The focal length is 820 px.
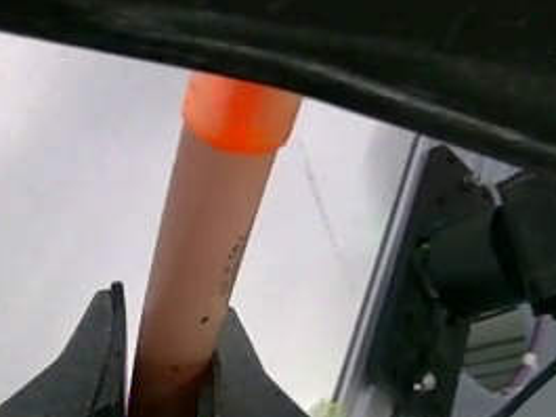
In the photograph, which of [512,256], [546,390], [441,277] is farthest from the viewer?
[546,390]

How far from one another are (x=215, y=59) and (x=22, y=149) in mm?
339

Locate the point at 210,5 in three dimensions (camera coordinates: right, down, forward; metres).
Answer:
(-0.005, -0.015, 0.060)

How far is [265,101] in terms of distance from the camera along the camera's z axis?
0.08 m

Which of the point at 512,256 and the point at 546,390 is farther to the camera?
the point at 546,390

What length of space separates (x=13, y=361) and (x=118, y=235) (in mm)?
86

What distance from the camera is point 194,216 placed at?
94mm

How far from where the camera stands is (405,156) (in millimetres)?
587

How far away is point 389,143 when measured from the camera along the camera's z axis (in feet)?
1.90

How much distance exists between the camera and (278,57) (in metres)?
0.07

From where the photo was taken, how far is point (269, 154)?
90 mm

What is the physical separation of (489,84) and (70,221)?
332 millimetres

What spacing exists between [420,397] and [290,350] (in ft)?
0.32

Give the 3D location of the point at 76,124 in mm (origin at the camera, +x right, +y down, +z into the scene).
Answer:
(-101, -42, 406)

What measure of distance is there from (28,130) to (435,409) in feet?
0.97

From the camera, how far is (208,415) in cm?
9.2

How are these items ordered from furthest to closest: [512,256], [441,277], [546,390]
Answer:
[546,390]
[441,277]
[512,256]

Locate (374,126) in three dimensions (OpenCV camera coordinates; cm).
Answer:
(6.5, -5.6, 57.4)

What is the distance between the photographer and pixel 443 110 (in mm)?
74

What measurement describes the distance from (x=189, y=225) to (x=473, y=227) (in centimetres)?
43.4

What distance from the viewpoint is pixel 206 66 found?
0.06 metres
